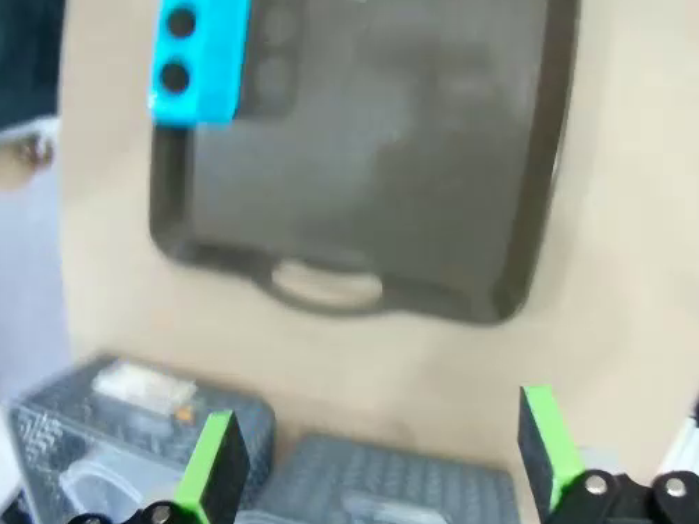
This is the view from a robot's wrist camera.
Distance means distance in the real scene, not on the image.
A straight line from pixel column 61, row 385 to pixel column 638, row 335 would be 48.5 cm long.
A straight line from pixel column 450, row 106 to pixel column 20, row 18 would be 44.1 cm long.
A straight line from pixel column 146, row 359 to pixel column 614, row 7 would be 49.6 cm long.
Pixel column 638, row 335 lies at roughly 35.1 cm from the camera.
Pixel column 614, row 7 lies at roughly 28.8 cm from the camera.
In this image, the depth of pixel column 683, row 103 is roughly 29.6 cm.
Comparing pixel column 20, row 18 and pixel column 450, row 106, the smaller distance from the camera belongs to pixel column 450, row 106.
